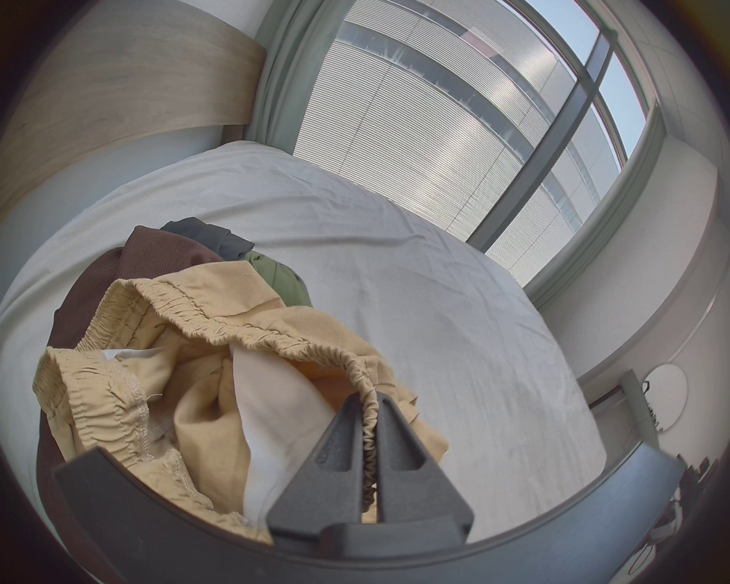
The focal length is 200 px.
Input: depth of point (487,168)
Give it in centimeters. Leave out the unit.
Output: 99.8
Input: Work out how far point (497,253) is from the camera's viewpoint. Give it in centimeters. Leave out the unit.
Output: 131.5
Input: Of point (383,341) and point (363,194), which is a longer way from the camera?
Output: point (363,194)
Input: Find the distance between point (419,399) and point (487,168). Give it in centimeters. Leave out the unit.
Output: 139.0
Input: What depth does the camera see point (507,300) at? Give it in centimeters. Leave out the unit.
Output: 79.4
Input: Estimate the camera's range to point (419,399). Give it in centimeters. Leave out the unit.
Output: 25.9
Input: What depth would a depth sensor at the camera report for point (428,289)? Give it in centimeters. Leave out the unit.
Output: 48.1
